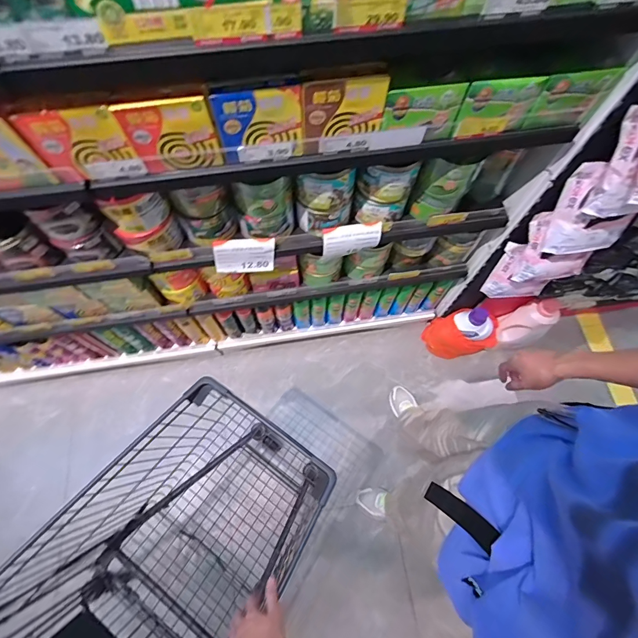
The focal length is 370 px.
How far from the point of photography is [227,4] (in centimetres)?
44.7

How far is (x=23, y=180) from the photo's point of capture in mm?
622

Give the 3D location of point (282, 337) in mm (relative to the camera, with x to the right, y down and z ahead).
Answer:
(-153, 78, 1557)

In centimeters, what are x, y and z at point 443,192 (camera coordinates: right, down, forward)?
(27.6, -28.1, 83.1)

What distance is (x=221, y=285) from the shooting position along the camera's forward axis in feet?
3.543

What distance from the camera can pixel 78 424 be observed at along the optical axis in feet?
5.381

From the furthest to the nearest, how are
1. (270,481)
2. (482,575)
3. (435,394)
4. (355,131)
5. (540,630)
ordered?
1. (435,394)
2. (270,481)
3. (355,131)
4. (482,575)
5. (540,630)

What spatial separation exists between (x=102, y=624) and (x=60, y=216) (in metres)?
0.888

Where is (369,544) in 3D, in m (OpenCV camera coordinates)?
(0.186, 0.826, 1.371)

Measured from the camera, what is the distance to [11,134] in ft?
1.774

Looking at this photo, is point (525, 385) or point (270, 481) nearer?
point (525, 385)

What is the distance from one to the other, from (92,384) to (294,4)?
5.188ft

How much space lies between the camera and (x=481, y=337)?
1401mm

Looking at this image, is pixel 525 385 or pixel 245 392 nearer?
pixel 525 385

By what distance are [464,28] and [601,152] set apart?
440mm

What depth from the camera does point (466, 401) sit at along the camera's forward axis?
1562mm

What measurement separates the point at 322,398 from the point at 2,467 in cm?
132.2

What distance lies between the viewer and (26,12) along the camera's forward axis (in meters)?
0.422

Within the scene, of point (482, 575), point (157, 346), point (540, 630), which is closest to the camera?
point (540, 630)

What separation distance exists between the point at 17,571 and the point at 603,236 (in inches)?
52.95

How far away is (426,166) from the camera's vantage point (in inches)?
30.78

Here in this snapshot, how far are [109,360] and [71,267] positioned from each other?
707 mm
